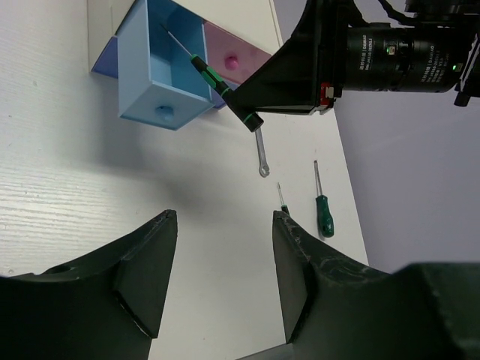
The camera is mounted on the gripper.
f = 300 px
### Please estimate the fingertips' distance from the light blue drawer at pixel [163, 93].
6.9 inches.

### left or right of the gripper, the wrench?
Right.

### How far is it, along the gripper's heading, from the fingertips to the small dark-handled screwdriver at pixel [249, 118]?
6.0 inches.

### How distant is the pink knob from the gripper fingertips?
12.4 inches.

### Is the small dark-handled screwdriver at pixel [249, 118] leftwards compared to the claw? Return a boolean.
False

